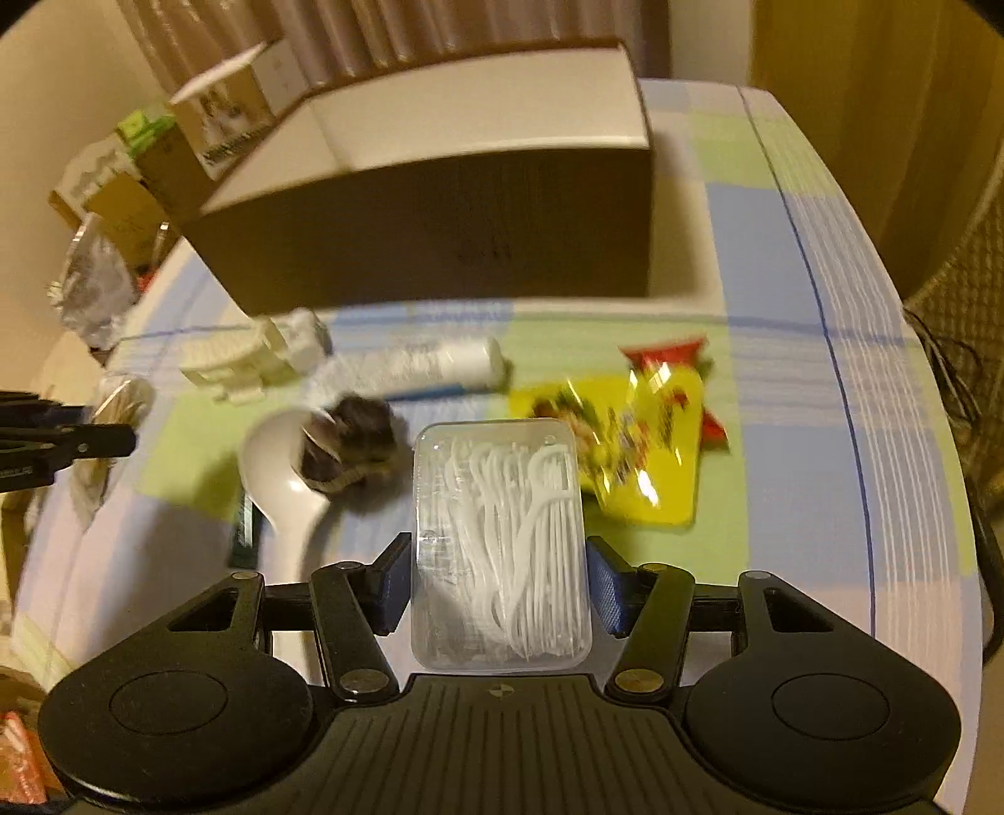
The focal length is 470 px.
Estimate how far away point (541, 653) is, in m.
0.119
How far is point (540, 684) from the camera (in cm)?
5.7
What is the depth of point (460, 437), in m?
0.150
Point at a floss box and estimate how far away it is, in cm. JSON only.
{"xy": [499, 552], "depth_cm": 13.2}
